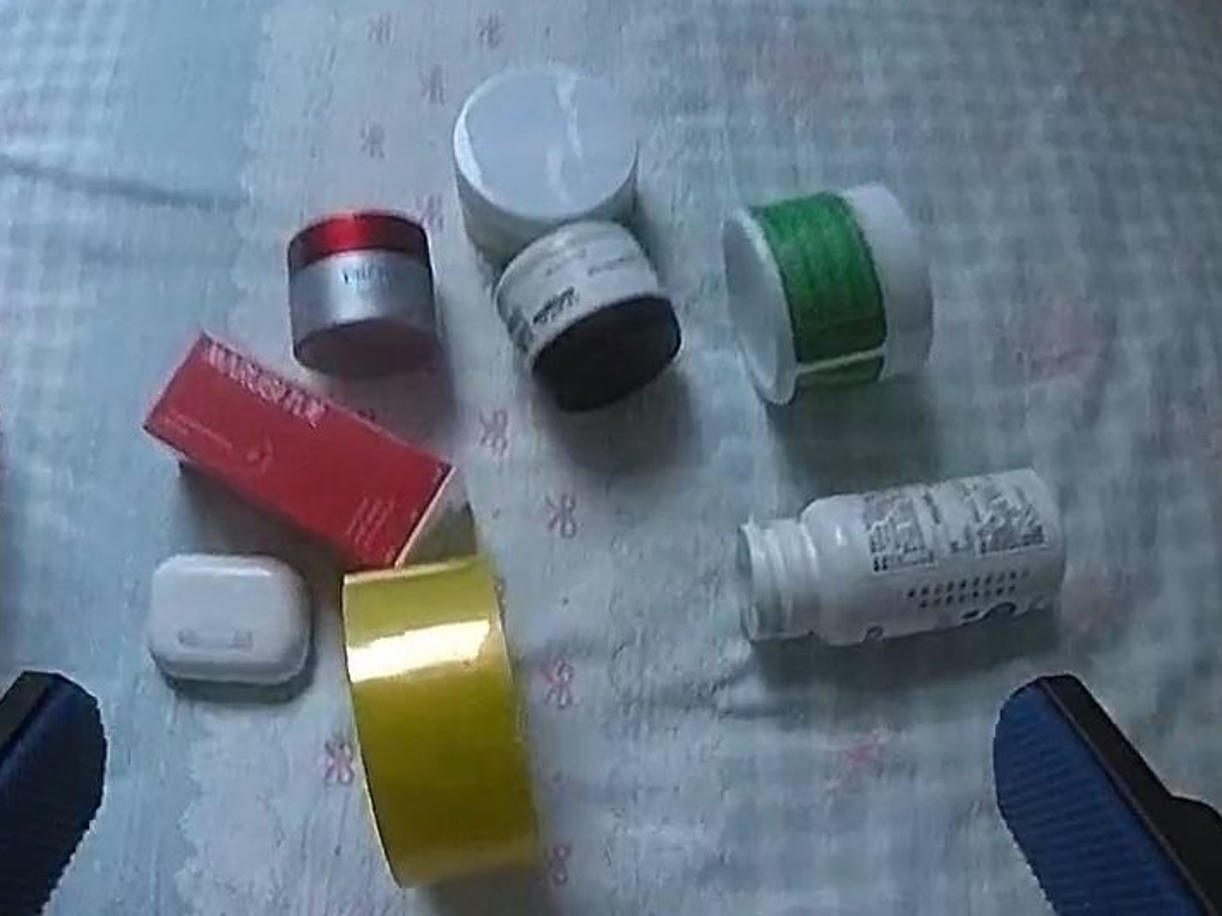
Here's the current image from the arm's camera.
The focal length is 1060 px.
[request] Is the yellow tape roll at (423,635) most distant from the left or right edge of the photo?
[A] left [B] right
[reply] [B] right
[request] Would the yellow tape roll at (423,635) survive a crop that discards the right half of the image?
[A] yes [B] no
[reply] [A] yes
